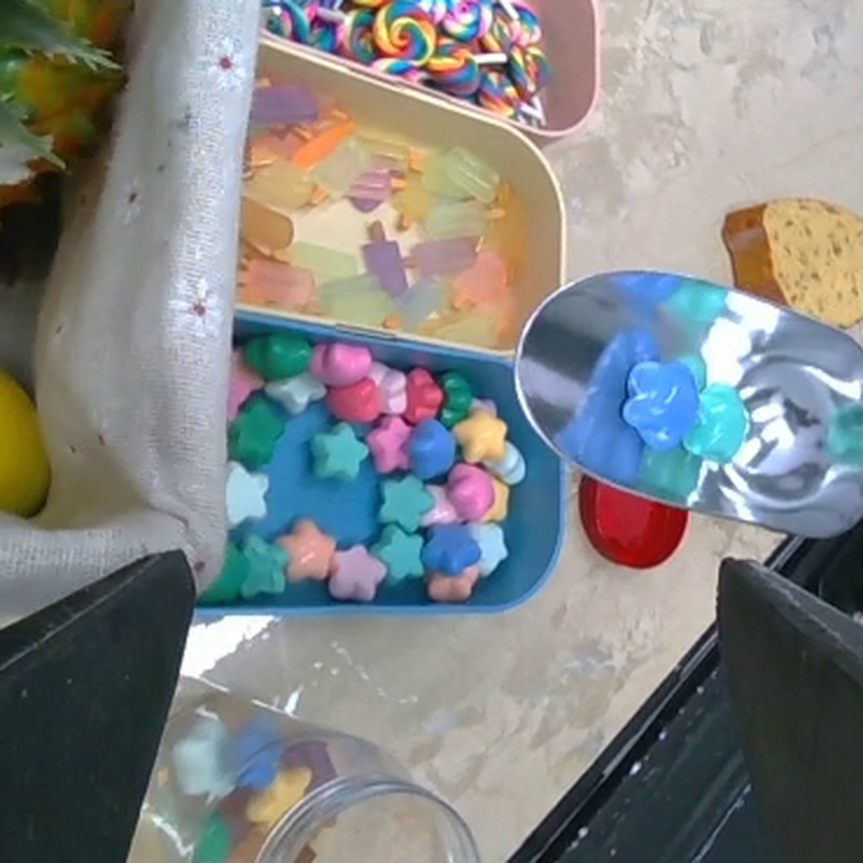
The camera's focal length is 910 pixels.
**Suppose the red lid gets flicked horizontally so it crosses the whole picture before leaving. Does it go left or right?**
left

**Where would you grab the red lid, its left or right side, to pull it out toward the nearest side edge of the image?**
right

